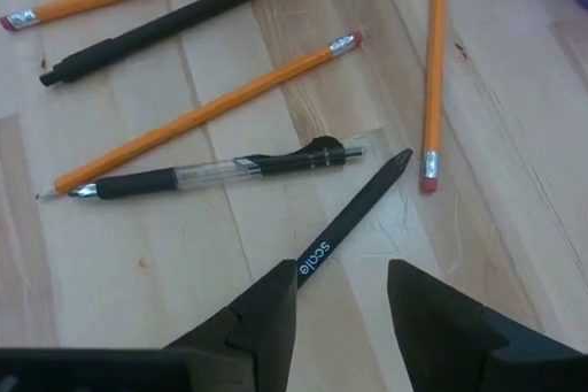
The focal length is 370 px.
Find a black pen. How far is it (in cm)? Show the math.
Position in the image: (325, 153)
Edge pixels: (70, 192), (356, 147)
Span in the image = √((356 - 70)² + (192 - 147)²) = 290 px
True span ≈ 14.3 cm
Depth = focal length × true span / span in the image = 370 × 14.3 / 290 = 18.2 cm
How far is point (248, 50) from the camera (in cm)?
20.4
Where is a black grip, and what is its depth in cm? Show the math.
Position in the image: (152, 182)
Edge pixels: (96, 190), (176, 178)
Span in the image = √((176 - 96)² + (190 - 178)²) = 81 px
True span ≈ 3.9 cm
Depth = focal length × true span / span in the image = 370 × 3.9 / 81 = 17.8 cm
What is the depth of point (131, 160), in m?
0.190
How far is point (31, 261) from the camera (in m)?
0.179
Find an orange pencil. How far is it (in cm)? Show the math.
Position in the image: (346, 44)
Edge pixels: (37, 197), (361, 34)
Span in the image = √((361 - 37)² + (197 - 34)²) = 363 px
True span ≈ 18.8 cm
Depth = focal length × true span / span in the image = 370 × 18.8 / 363 = 19.2 cm
